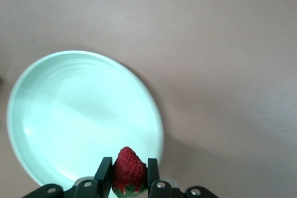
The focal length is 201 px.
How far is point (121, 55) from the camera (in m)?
0.24
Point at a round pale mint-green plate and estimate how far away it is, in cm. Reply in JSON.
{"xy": [52, 104], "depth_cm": 26.7}
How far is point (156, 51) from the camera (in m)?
0.23
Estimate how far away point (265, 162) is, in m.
0.24
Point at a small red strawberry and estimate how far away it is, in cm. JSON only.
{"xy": [128, 168], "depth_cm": 14.3}
